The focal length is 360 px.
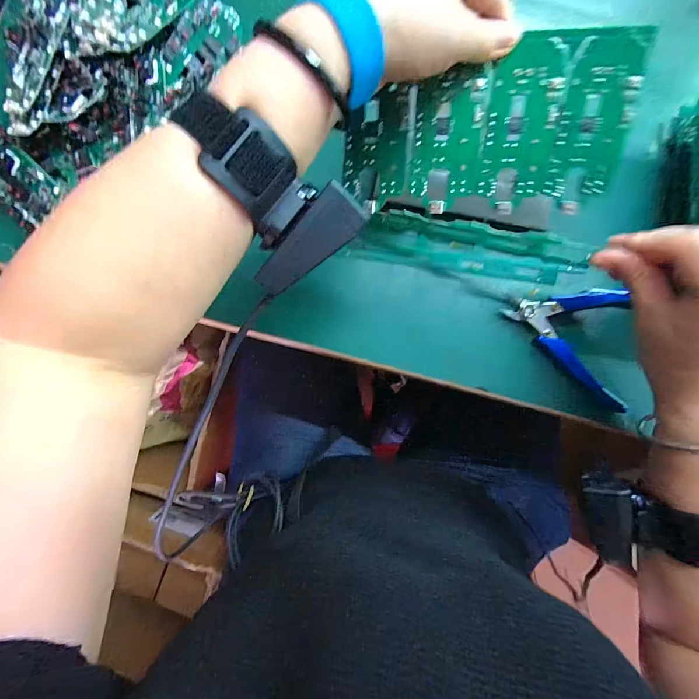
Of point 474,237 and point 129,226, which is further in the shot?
point 474,237

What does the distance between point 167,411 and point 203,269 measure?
443 millimetres

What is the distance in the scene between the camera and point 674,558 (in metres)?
0.249

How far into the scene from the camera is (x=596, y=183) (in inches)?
9.81

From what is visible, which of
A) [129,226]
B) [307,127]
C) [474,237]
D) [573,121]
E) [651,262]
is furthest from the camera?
[474,237]

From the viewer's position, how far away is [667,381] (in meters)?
0.230

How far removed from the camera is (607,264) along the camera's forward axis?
227 millimetres

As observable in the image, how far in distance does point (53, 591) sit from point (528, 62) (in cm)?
35.6

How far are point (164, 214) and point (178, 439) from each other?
0.569m

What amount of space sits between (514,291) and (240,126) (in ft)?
0.793

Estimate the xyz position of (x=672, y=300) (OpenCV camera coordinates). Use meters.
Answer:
(0.187, -0.028, 0.205)

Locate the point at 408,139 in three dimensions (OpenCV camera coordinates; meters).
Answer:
(0.041, -0.144, 0.244)

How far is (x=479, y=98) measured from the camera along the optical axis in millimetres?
232

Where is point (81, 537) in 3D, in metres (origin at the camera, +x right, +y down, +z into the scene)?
(-0.106, 0.075, 0.141)

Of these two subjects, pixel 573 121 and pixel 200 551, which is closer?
pixel 573 121

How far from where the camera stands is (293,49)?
16.1 cm

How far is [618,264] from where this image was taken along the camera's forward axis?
0.733ft

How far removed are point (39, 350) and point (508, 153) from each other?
0.291m

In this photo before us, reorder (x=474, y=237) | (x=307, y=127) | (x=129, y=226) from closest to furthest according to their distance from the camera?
1. (x=129, y=226)
2. (x=307, y=127)
3. (x=474, y=237)

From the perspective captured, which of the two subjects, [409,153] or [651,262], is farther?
[409,153]

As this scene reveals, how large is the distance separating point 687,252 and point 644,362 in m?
0.077

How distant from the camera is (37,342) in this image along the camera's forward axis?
14.6cm

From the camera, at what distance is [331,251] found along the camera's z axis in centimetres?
20.6
